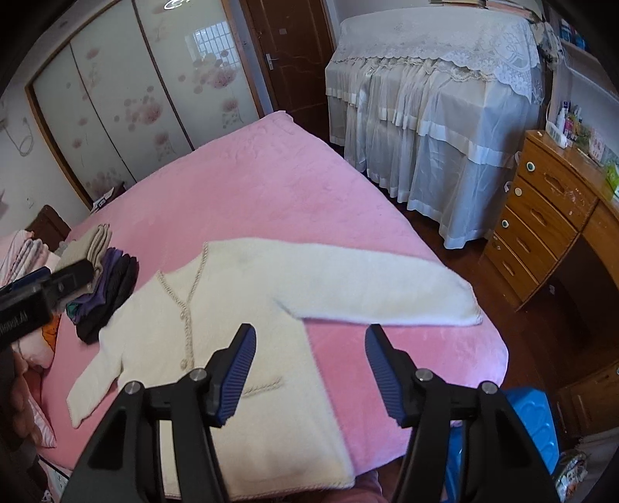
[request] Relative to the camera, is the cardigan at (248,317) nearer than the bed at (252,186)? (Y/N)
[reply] Y
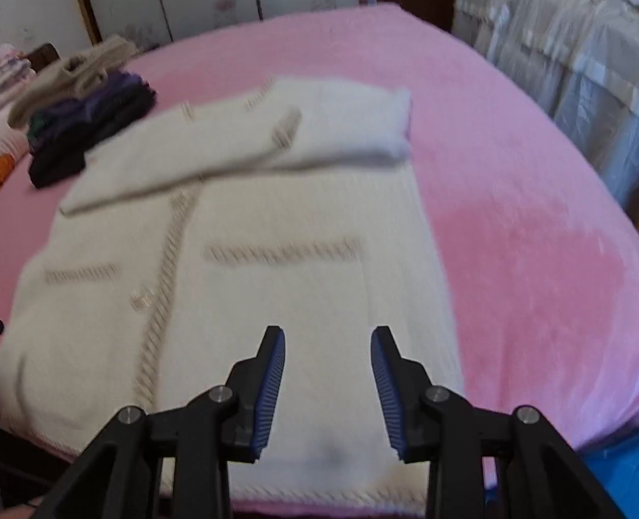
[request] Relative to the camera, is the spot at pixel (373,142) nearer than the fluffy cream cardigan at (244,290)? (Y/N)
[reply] N
